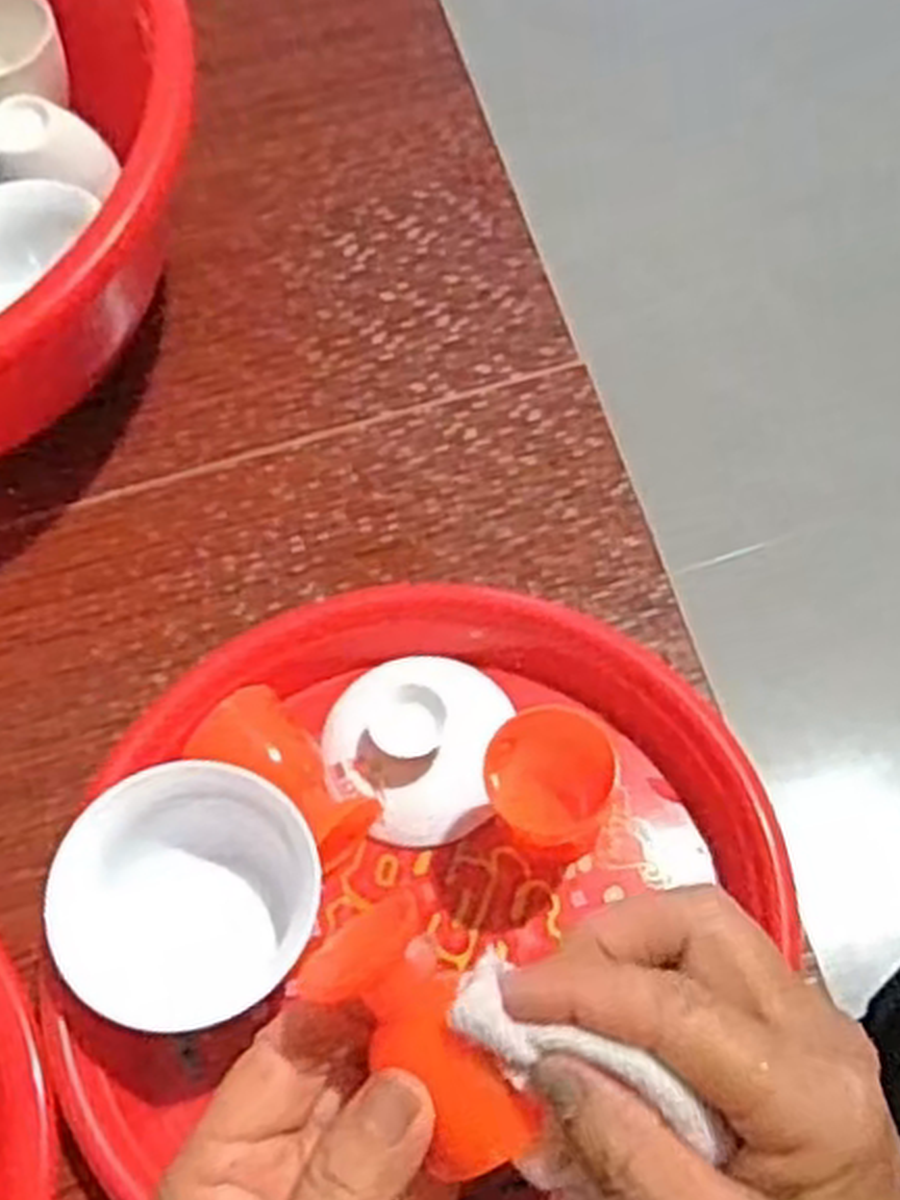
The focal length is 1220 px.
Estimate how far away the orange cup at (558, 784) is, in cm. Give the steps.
Edges: (554, 703), (554, 862)
True size ~ 5.2 cm
Apparent size = 862 - 703 = 159 px
Distance from the camera = focal length * true size / apparent size = 1220 * 5.2 / 159 = 39.9 cm
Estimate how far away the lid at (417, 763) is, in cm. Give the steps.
Edges: (326, 716), (514, 716)
True size ~ 6.5 cm
Apparent size = 514 - 326 = 188 px
Distance from the camera = focal length * true size / apparent size = 1220 * 6.5 / 188 = 42.2 cm
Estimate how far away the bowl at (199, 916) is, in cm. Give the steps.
Edges: (45, 894), (322, 894)
True size ~ 8.9 cm
Apparent size = 322 - 45 = 277 px
Distance from the camera = focal length * true size / apparent size = 1220 * 8.9 / 277 = 39.2 cm
